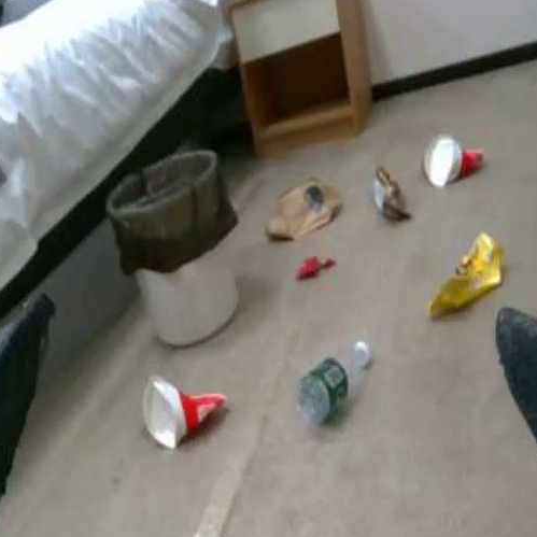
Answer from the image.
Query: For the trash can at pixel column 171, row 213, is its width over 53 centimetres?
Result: Nope
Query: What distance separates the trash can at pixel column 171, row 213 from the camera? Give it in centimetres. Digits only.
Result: 102.5
